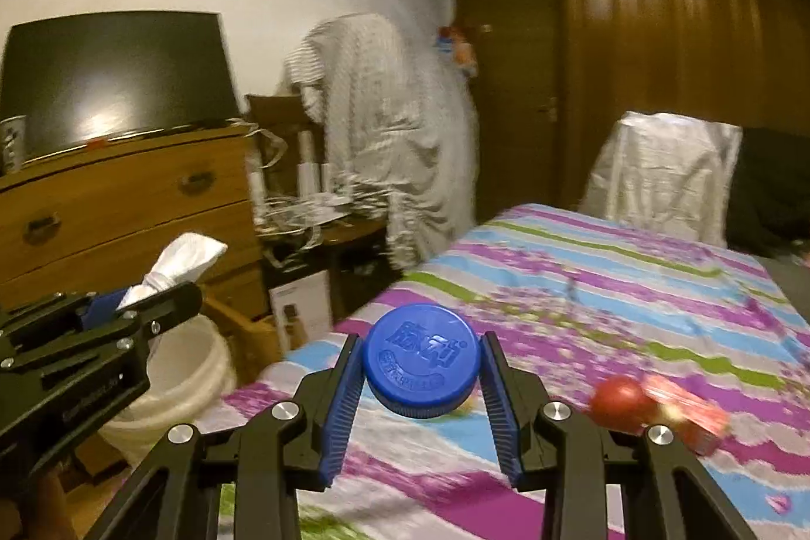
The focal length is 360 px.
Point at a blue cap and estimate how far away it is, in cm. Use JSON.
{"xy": [421, 360], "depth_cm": 10.6}
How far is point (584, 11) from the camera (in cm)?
158.9
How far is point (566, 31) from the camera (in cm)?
169.5
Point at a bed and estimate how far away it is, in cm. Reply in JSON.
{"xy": [627, 273], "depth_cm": 74.1}
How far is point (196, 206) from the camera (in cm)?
79.0
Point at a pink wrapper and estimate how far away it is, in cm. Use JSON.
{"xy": [690, 413], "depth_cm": 30.0}
